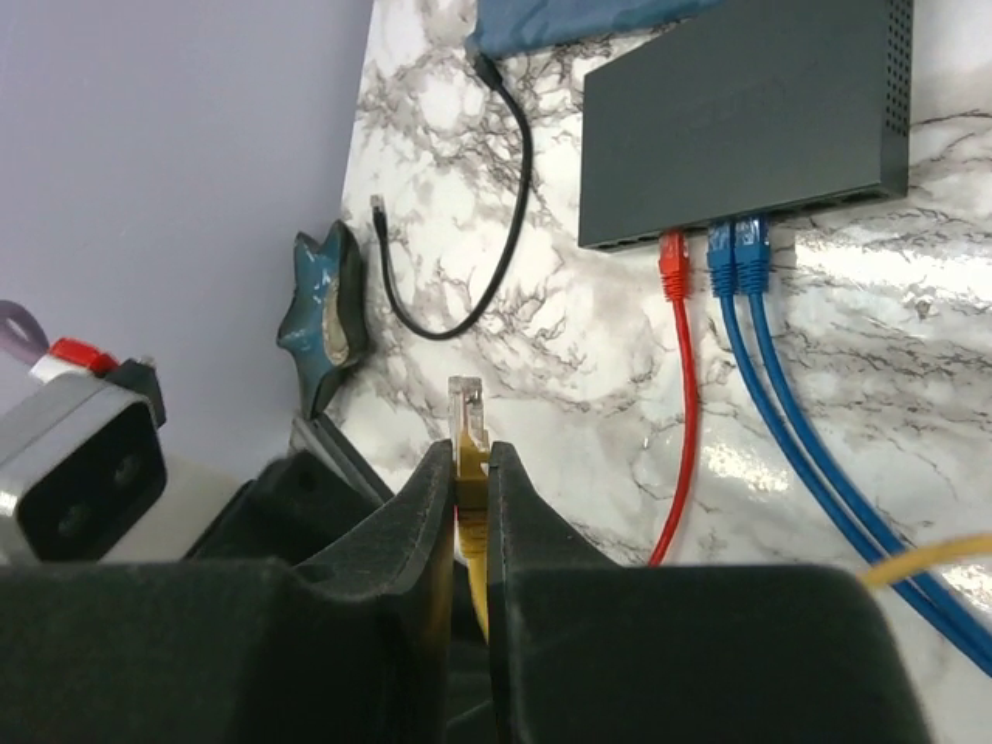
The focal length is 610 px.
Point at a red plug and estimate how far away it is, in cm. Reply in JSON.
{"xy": [673, 264], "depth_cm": 30.2}
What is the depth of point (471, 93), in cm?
48.3
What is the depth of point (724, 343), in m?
0.295
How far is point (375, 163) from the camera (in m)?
0.628
